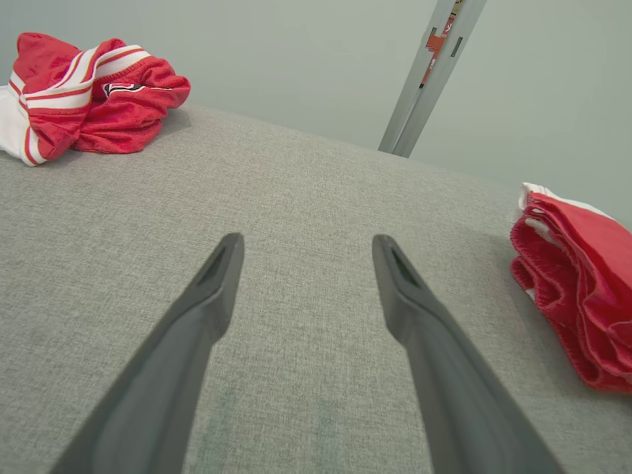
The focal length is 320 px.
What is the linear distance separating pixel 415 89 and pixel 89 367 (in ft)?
2.256

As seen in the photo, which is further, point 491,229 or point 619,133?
point 619,133

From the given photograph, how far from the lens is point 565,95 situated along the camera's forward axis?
2.121ft

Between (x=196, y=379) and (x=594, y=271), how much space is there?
229 mm

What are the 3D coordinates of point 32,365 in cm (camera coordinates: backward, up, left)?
(-14.0, -6.0, 13.3)

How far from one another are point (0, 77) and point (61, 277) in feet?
2.590

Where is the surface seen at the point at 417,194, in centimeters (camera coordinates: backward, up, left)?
(-34.1, 4.5, -10.6)

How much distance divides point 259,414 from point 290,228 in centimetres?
13.2

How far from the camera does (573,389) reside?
0.207 meters

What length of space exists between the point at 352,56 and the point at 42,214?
58.2cm

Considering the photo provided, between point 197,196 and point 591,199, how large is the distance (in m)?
0.955

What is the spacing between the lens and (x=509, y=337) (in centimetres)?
22.4

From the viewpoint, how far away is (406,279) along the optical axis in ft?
0.285

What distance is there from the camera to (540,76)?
624mm

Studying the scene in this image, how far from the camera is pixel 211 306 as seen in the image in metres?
0.079

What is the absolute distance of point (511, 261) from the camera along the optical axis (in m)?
0.286

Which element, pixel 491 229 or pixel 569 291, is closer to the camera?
pixel 569 291

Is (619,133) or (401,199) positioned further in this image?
(619,133)

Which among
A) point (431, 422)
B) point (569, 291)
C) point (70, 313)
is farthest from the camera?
point (569, 291)

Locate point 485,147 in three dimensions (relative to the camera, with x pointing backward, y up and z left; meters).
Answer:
(-0.723, 0.200, -0.378)

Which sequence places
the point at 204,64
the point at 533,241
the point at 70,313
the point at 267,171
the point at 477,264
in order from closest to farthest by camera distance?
the point at 70,313, the point at 533,241, the point at 477,264, the point at 267,171, the point at 204,64

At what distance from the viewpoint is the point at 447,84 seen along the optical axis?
0.638 m

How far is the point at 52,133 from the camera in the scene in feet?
0.739
